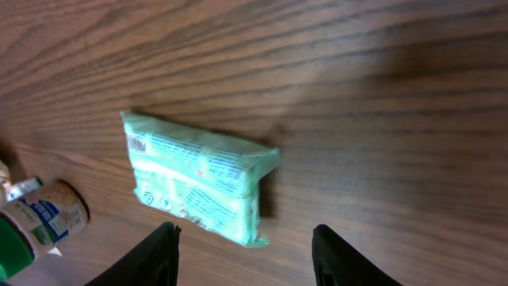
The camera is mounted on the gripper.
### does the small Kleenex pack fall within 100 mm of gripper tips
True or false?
True

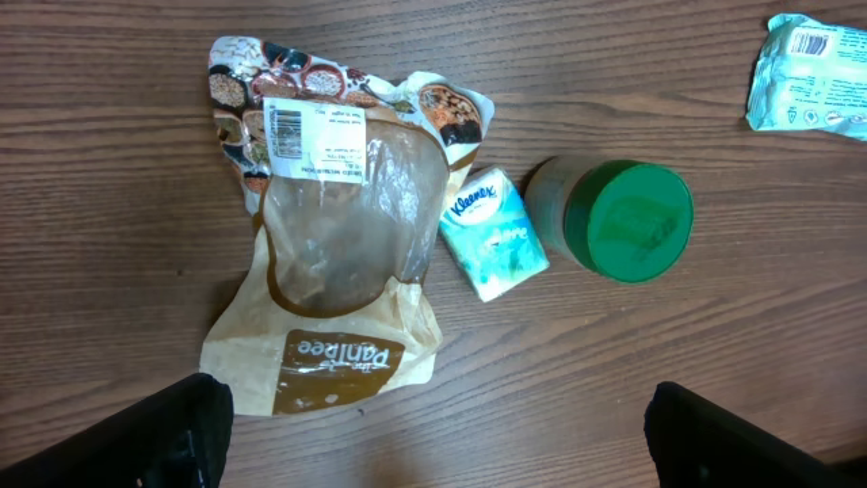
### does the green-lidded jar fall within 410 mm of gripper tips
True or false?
True

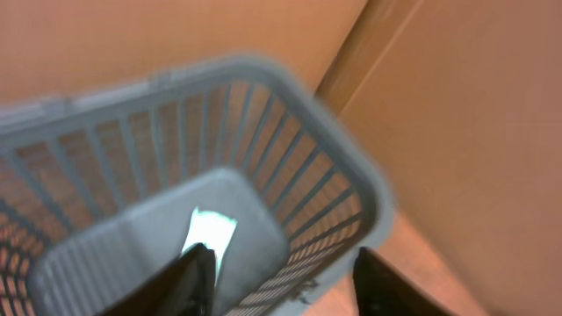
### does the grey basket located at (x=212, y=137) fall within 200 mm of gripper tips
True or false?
False

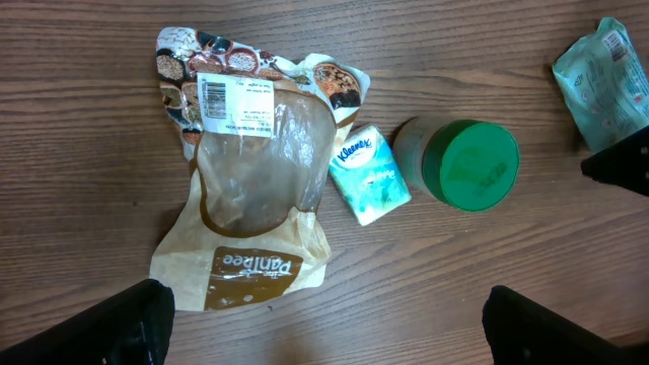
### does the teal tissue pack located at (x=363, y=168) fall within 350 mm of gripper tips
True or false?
True

